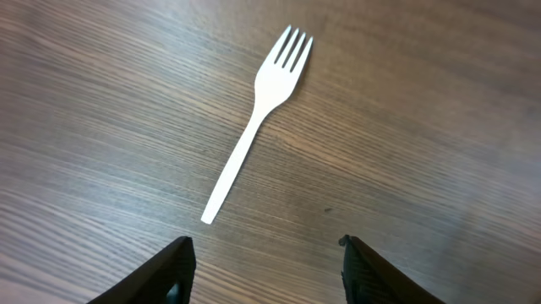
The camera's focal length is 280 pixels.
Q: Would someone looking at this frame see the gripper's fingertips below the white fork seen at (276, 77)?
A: yes
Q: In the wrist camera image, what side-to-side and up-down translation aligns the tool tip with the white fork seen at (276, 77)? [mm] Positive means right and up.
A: [+4, +35]
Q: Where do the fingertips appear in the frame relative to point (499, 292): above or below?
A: above
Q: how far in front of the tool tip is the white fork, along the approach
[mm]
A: 125
